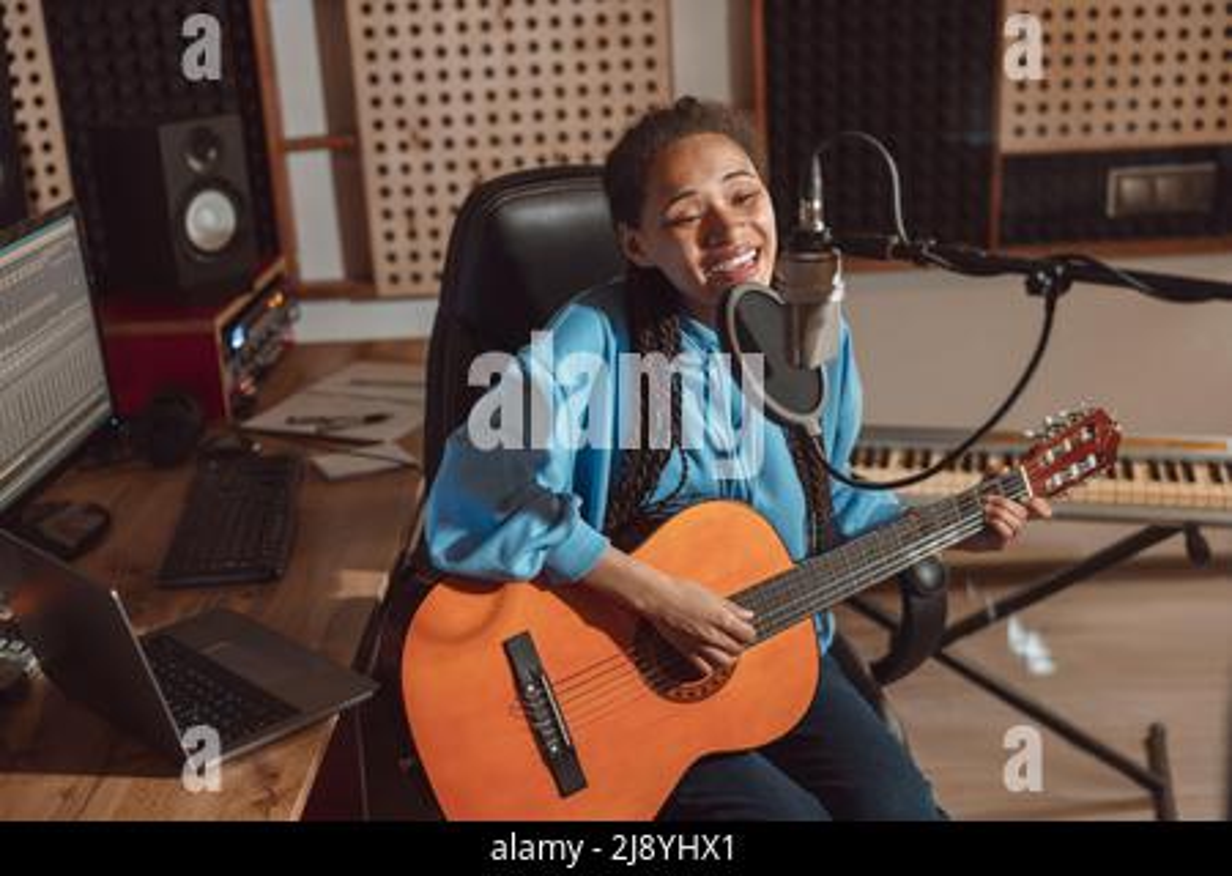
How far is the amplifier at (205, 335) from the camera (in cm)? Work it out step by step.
Edges: (102, 339), (289, 340)
Real size parallel to the image plane ≈ 32.9 cm
Size in pixels = sqrt((289 - 102)^2 + (340 - 339)^2) = 187 px
Focal length ≈ 1380 px
Distance = focal length * real size / size in pixels = 1380 * 32.9 / 187 = 242.8 cm
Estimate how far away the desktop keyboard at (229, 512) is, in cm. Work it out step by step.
Edges: (160, 586), (298, 460)
Real size parallel to the image plane ≈ 26.4 cm
Size in pixels = sqrt((298 - 160)^2 + (586 - 460)^2) = 187 px
Distance = focal length * real size / size in pixels = 1380 * 26.4 / 187 = 194.8 cm
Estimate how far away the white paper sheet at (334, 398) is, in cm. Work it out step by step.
Edges: (245, 421), (424, 420)
Real size parallel to the image plane ≈ 31.5 cm
Size in pixels = sqrt((424 - 245)^2 + (421 - 420)^2) = 179 px
Distance = focal length * real size / size in pixels = 1380 * 31.5 / 179 = 242.8 cm
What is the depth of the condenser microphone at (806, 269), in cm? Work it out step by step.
Edges: (815, 148), (815, 369)
Real size parallel to the image plane ≈ 17.5 cm
Size in pixels = 369 - 148 = 221 px
Distance = focal length * real size / size in pixels = 1380 * 17.5 / 221 = 109.3 cm
